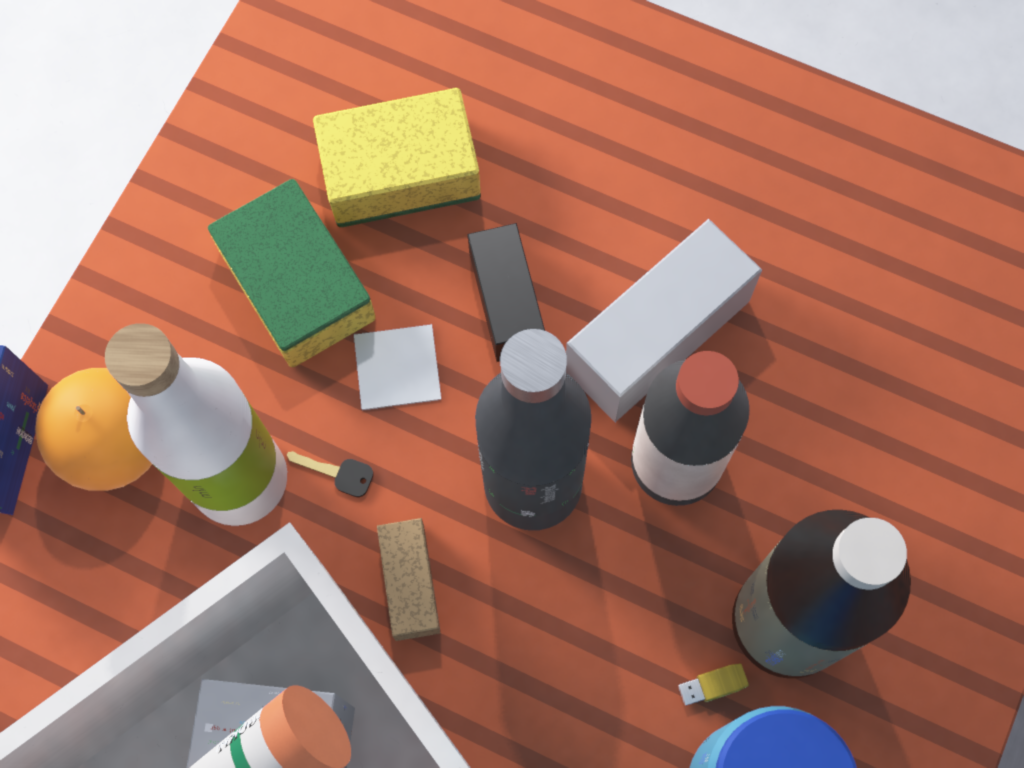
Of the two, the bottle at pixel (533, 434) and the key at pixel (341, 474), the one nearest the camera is the bottle.
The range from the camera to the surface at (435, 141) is 34.8 in.
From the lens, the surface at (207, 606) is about 28.2 in away.
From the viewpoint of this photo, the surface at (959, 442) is 33.9 in away.
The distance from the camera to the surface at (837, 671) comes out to 32.3 in.
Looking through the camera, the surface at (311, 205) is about 34.5 in away.
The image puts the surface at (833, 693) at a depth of 32.2 in.
